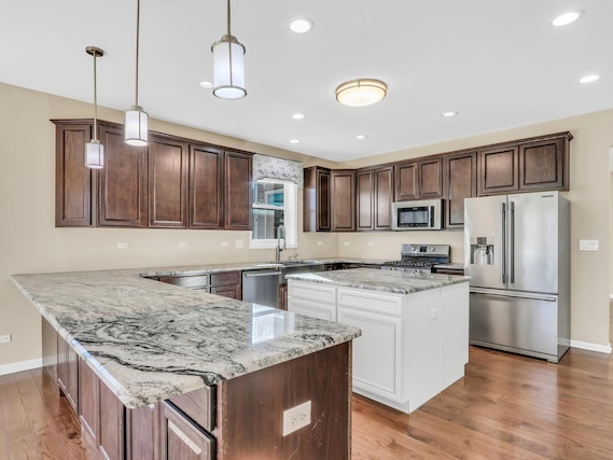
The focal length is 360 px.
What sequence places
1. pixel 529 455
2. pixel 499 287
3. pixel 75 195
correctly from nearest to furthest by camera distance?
pixel 529 455
pixel 75 195
pixel 499 287

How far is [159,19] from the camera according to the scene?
2.22 metres

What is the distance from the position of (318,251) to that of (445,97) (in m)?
3.33

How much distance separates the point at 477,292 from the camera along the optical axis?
4.18m

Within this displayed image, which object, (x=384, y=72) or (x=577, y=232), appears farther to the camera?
(x=577, y=232)

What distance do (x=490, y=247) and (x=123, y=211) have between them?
160 inches

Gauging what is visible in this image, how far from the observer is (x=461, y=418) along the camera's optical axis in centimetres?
248

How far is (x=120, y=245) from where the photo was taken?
3.86 metres

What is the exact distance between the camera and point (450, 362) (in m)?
2.96

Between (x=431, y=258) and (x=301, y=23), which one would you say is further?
(x=431, y=258)

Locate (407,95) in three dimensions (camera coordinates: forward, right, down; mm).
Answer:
(3472, 980, -1307)

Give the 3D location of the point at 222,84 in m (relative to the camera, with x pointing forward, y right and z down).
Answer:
(1.44, -0.34, -0.59)

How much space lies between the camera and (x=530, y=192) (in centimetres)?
416

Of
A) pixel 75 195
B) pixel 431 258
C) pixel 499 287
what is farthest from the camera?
pixel 431 258

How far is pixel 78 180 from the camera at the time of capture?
133 inches

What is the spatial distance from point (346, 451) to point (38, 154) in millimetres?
3729

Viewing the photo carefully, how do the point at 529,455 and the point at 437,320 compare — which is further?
the point at 437,320

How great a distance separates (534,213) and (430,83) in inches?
71.8

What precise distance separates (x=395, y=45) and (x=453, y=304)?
205cm

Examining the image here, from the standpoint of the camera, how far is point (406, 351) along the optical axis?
246 cm

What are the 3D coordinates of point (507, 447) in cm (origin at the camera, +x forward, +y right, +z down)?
(215, 120, 130)

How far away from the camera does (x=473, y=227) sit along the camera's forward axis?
4.23 metres

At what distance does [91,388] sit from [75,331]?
66 centimetres
